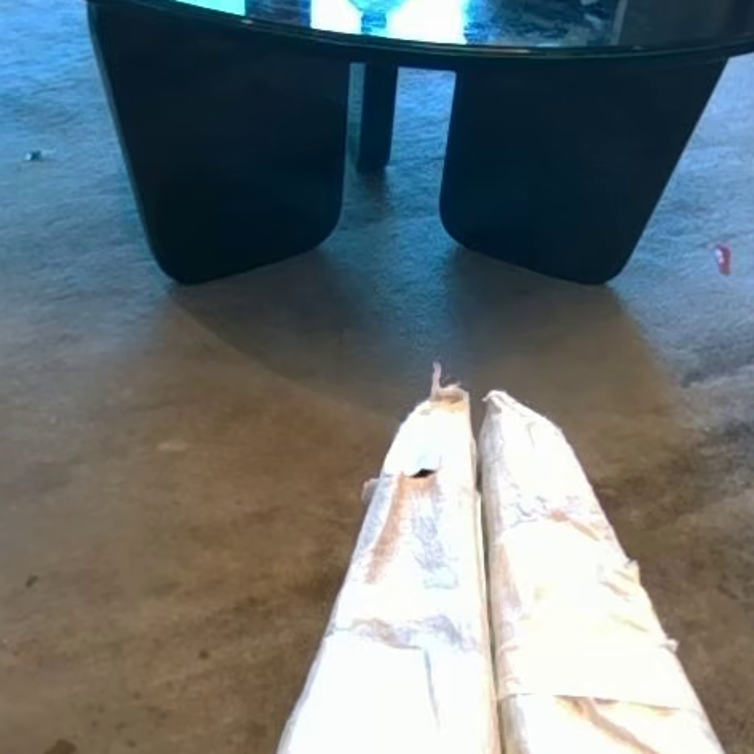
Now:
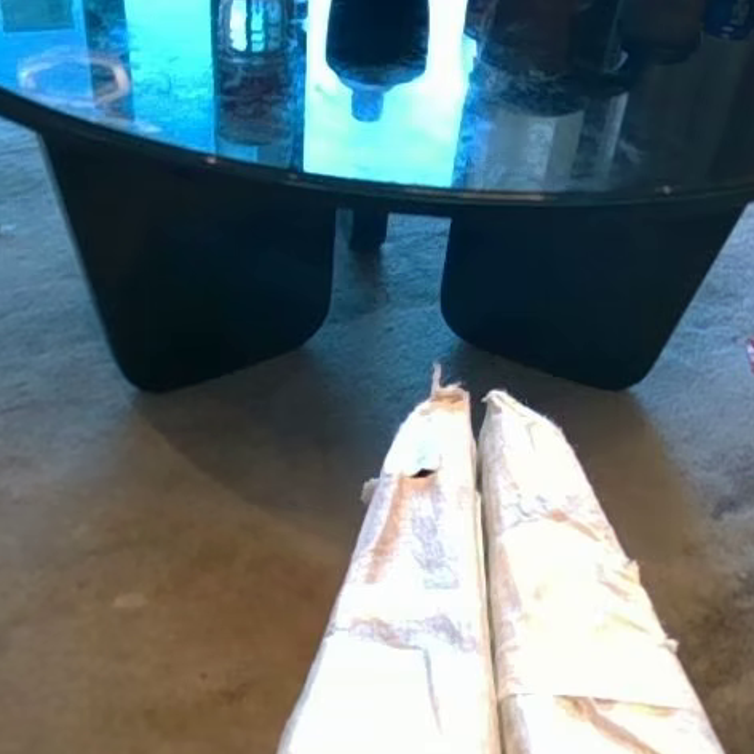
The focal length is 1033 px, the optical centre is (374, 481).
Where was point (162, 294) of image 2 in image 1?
[195, 189]
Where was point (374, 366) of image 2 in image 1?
[381, 264]
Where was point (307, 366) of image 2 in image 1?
[321, 264]
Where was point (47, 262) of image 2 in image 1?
[85, 180]
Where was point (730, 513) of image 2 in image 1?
[697, 382]
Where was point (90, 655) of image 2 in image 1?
[140, 486]
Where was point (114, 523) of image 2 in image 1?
[156, 386]
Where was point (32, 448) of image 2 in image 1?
[81, 328]
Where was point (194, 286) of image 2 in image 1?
[223, 183]
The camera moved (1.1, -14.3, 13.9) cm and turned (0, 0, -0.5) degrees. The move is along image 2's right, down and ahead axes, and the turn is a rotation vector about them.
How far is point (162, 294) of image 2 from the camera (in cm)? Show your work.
In image 1: (195, 189)
Lens distortion: small
Without the rotation = (195, 189) rotated by (0, 0, 0.5) degrees = (198, 187)
Shift in y = 187 - 294 = -107 px
Pixels from centre = 187 - 481 = -294 px
Depth = (focal length * move down - pixels from centre * move ahead) / shift = (1033 * (-14.3) - (-294) * 13.9) / (-107) = (-14771.9 - (-4086.6)) / (-107) = -10685.3 / (-107) = 99.9 cm
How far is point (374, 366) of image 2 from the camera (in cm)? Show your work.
In image 1: (381, 264)
Lens distortion: small
Without the rotation = (381, 264) rotated by (0, 0, 0.5) degrees = (383, 264)
Shift in y = 264 - 366 = -102 px
Pixels from centre = 264 - 481 = -217 px
Depth = (focal length * move down - pixels from centre * move ahead) / shift = (1033 * (-14.3) - (-217) * 13.9) / (-102) = (-14771.9 - (-3016.3)) / (-102) = -11755.6 / (-102) = 115.3 cm
